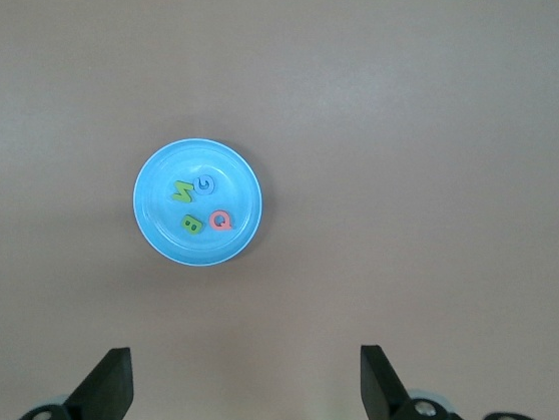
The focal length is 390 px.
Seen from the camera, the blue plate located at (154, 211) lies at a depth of 611 mm.
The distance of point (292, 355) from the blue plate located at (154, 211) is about 335 mm.
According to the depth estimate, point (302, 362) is 666 mm from the camera.
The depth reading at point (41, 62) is 582 mm.
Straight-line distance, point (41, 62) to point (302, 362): 638 mm.
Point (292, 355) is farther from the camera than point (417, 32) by 91 mm.
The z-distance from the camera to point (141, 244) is 630 mm.
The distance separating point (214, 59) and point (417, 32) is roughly 302 mm.
